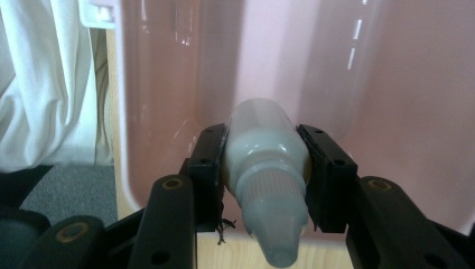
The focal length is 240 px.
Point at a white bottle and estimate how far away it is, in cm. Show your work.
Position in the image: (268, 168)
Opposite edges: (226, 183), (306, 183)
Span in the image = 306 - 226 = 80 px
Real span: about 2.6 cm
Depth = focal length * real span / span in the image = 240 * 2.6 / 80 = 7.8 cm
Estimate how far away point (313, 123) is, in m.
0.223
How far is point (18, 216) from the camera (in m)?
0.266
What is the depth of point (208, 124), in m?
0.226
